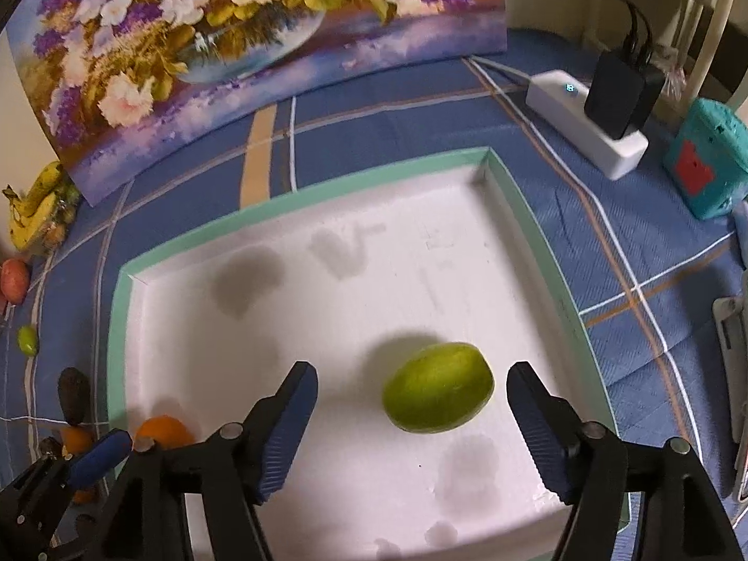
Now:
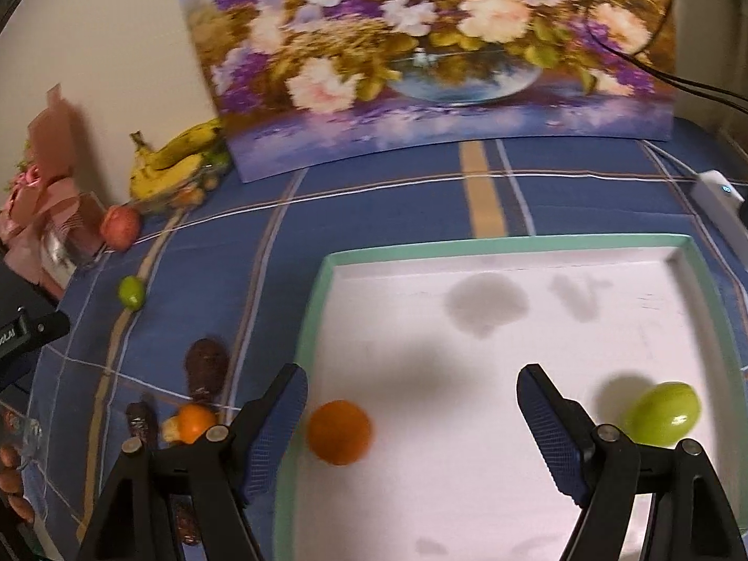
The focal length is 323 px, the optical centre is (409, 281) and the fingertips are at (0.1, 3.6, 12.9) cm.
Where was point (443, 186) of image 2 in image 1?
[229, 165]
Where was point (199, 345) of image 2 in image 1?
[63, 376]
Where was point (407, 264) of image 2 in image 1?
[180, 258]
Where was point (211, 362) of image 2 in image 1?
[72, 388]
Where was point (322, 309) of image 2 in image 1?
[126, 320]
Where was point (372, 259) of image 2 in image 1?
[155, 260]
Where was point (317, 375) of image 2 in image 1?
[132, 382]
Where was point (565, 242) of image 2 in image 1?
[323, 193]
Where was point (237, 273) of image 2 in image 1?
[85, 299]
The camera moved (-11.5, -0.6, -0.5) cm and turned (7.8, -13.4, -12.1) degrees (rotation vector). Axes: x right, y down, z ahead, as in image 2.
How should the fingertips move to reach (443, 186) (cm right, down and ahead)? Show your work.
In image 1: (229, 165)
Lens distortion: too large to triangulate
Estimated depth ≈ 29.8 cm
Right of the camera ≈ 3.2 cm
Down from the camera ≈ -9.1 cm
From the fingertips = (right, down, depth) - fingertips = (3.2, -9.1, 29.8) - (0.1, 3.6, 12.9) = (3.1, -12.7, 16.9) cm
Would closing now pinch that exact spot? no
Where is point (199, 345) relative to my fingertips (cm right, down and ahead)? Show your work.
In image 1: (63, 376)
Lens distortion: too large to triangulate
Estimated depth ≈ 21.5 cm
Right of the camera ≈ -16.9 cm
Down from the camera ≈ 5.1 cm
From the fingertips = (right, down, depth) - fingertips = (-16.9, 5.1, 21.5) - (0.1, 3.6, 12.9) = (-17.0, 1.5, 8.6) cm
Would closing now pinch that exact spot? no
